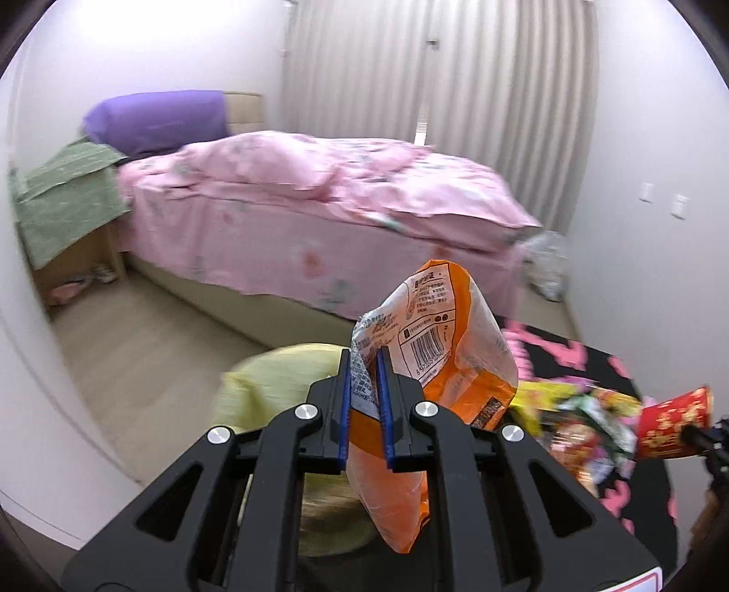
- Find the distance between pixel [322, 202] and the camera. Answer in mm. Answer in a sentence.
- The z-distance from the camera to pixel [322, 202] is 622 mm.
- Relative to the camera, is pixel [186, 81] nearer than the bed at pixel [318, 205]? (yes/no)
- No
